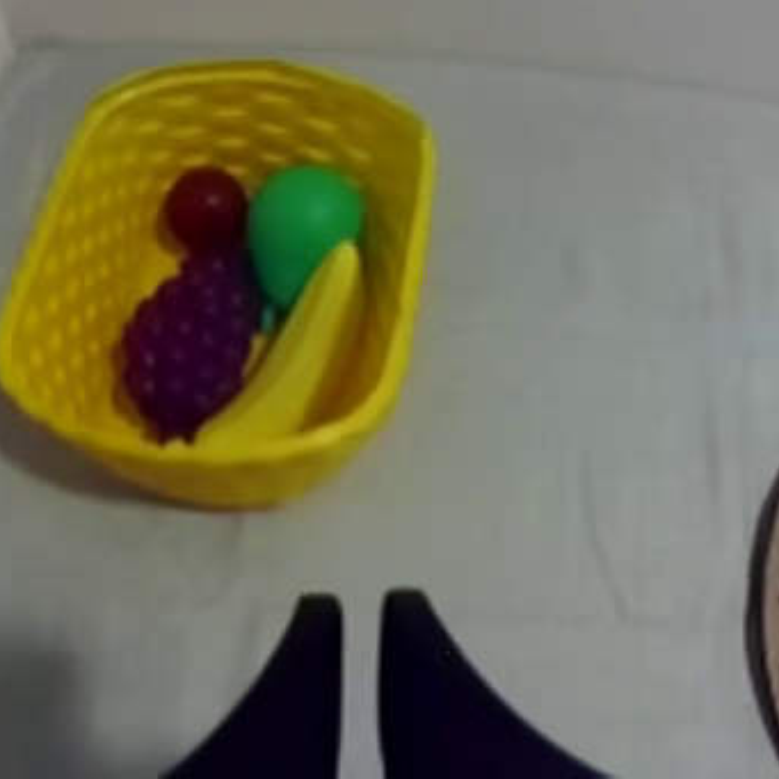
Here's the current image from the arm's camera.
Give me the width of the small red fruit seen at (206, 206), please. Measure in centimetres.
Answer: approximately 4.8 centimetres
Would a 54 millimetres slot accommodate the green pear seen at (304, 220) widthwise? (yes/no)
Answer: no
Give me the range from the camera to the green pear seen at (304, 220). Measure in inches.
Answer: approximately 18.1 inches
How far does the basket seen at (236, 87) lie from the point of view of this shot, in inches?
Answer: approximately 18.3 inches
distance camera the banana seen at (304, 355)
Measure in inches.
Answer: approximately 17.4 inches
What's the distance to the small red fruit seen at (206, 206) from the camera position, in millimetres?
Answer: approximately 484 millimetres
